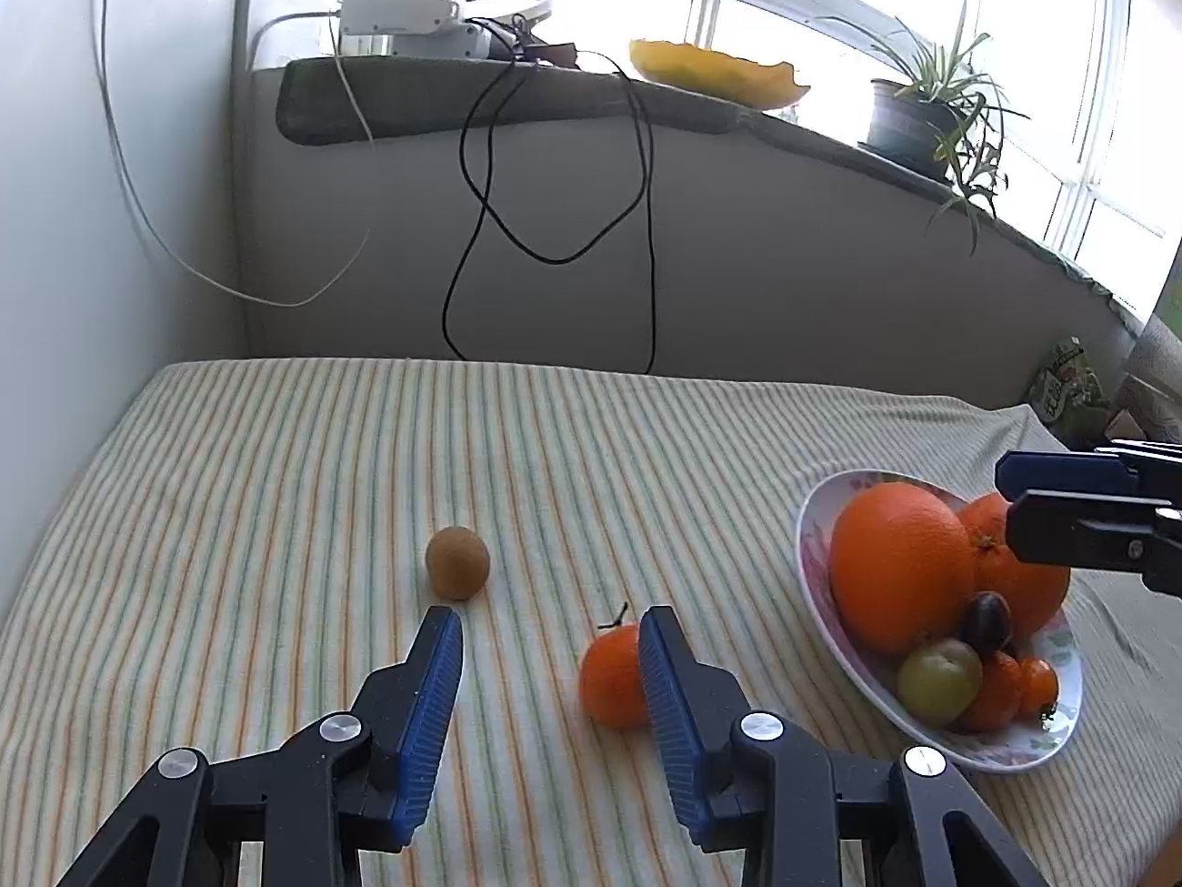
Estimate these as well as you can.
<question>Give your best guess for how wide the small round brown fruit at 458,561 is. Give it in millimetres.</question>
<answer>The small round brown fruit at 458,561 is roughly 24 millimetres across.</answer>
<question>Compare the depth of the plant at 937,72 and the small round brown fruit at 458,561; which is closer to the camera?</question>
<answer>Looking at the plant at 937,72 and the small round brown fruit at 458,561, the camera sits closer to the small round brown fruit.</answer>
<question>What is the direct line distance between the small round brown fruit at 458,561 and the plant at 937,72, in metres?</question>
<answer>Between the small round brown fruit at 458,561 and the plant at 937,72, the distance is 0.803 metres.</answer>
